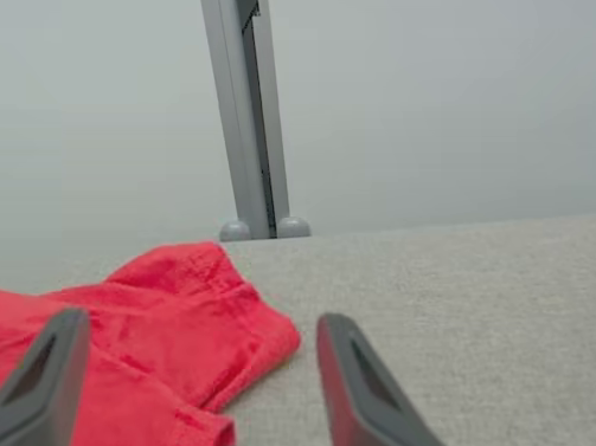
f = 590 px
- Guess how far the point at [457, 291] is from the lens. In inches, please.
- About 12.5 inches
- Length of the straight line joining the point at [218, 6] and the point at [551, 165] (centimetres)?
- About 38.4 centimetres
